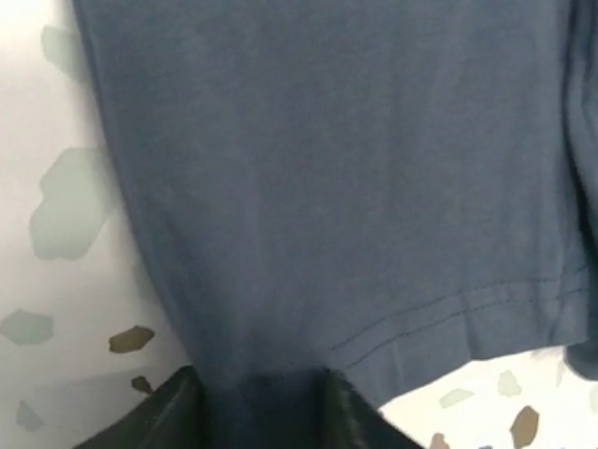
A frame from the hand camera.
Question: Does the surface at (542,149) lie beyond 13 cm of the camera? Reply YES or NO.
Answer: YES

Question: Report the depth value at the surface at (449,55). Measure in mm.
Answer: approx. 156 mm

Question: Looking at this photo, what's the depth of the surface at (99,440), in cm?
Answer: approx. 9.4 cm

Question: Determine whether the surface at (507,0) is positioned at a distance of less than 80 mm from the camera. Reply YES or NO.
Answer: NO

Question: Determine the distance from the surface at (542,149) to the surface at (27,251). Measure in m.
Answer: approx. 0.139 m

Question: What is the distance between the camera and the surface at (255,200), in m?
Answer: approx. 0.140 m

